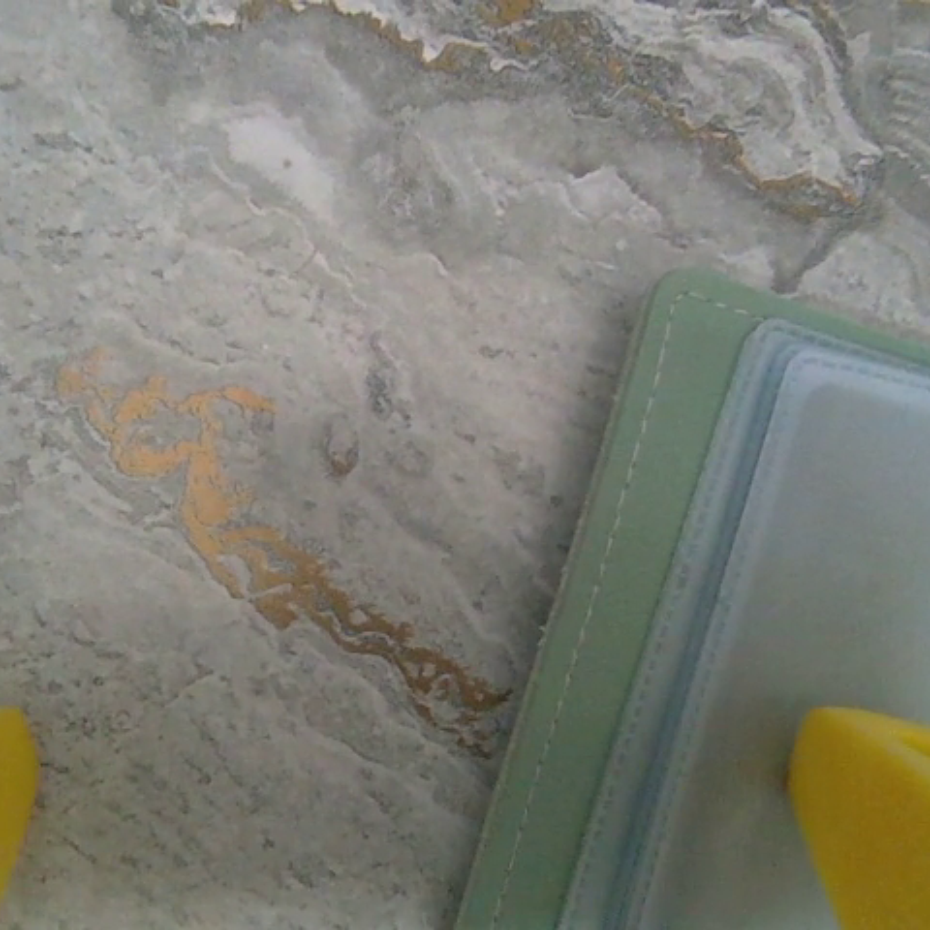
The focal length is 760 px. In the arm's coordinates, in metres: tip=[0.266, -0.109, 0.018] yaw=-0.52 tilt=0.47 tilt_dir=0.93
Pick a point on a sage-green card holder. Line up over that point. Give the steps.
Sage-green card holder: pixel (715, 343)
Going straight down, the gripper lands at: (408, 734)
Error right in the image ~ 0.038 m
Error up in the image ~ 0.050 m
Image right, in the arm's axes = (cos(yaw), sin(yaw)) = (cos(-0.52), sin(-0.52)) = (0.868, -0.497)
Image up, in the arm's axes = (-sin(yaw), cos(yaw)) = (0.497, 0.868)
Move = error right * image right + error up * image up = 0.038 * (0.868, -0.497) + 0.050 * (0.497, 0.868) = (0.058, 0.025) m
Target = tip + move = (0.266, -0.109) + (0.058, 0.025) = (0.324, -0.084) m
Distance to move = sqrt(0.058**2 + 0.025**2) = 0.063 m
Lined up already (within 0.02 m)? 0.063 >= 0.02, so no
